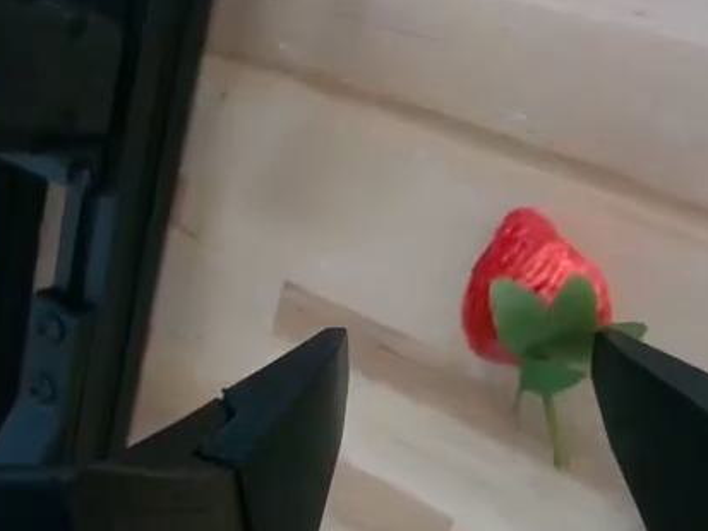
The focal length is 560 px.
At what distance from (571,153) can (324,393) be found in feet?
0.260

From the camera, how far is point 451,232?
0.458 feet

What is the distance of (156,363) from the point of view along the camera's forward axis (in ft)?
0.646

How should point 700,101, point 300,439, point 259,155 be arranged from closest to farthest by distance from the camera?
point 300,439
point 700,101
point 259,155

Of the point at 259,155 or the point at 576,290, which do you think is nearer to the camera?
the point at 576,290

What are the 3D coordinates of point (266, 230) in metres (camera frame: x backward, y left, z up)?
(-0.166, 0.025, 0.010)

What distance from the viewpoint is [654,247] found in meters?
0.117

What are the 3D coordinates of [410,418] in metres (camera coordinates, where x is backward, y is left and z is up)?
(-0.154, -0.016, -0.042)

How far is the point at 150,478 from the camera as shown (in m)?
0.045

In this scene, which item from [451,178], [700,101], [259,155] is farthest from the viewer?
[259,155]

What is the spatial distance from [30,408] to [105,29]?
0.114m

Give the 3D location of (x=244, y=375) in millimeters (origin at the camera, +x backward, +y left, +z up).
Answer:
(-180, 34, -35)

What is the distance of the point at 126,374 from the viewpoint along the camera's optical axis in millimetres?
191

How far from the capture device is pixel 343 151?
15.1 cm

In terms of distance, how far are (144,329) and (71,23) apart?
3.83 inches

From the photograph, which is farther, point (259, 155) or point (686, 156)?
point (259, 155)

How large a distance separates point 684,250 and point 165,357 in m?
0.161

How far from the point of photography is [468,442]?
146mm

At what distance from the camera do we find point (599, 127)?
0.391 ft

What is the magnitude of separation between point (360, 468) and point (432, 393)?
0.114 feet

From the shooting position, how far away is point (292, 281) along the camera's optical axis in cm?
16.5

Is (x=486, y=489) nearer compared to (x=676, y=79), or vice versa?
(x=676, y=79)
